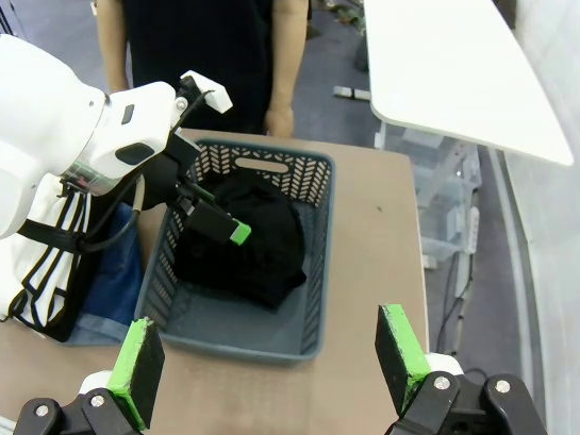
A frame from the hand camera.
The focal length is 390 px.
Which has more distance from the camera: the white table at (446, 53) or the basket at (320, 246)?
the white table
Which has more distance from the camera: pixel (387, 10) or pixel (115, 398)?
pixel (387, 10)
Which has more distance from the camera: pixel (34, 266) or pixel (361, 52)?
pixel (361, 52)
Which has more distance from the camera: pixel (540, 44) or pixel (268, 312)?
pixel (540, 44)
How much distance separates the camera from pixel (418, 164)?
about 1.894 m
